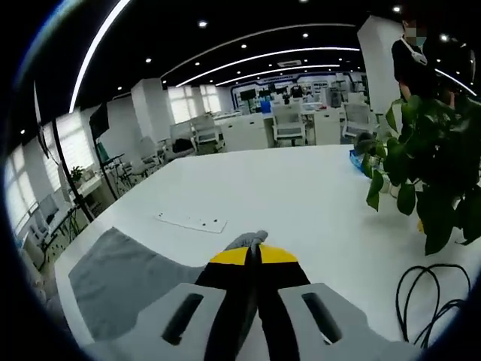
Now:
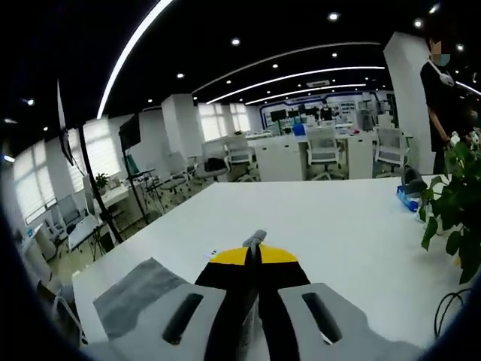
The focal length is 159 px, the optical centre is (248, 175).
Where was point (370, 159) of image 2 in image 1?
[338, 134]
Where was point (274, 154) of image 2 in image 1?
[240, 131]
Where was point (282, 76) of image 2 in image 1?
[252, 56]
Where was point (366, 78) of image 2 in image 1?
[340, 59]
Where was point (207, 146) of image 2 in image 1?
[176, 128]
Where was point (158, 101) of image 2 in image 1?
[127, 87]
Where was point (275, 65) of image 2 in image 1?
[244, 45]
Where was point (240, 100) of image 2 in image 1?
[211, 81]
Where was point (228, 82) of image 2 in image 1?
[197, 64]
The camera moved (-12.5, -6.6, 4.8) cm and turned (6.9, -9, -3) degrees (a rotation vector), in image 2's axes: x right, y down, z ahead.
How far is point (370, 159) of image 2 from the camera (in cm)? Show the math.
In image 1: (338, 134)
Lens distortion: too large to triangulate
Depth by eye ≈ 189.2 cm
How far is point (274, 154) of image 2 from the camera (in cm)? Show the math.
In image 1: (240, 131)
Lens distortion: small
Without the rotation = (240, 131) rotated by (-6.9, 9, 3) degrees = (267, 151)
Disparity in x = 267 − 274 = -7 px, too small to triangulate
Depth by eye ≈ 266.4 cm
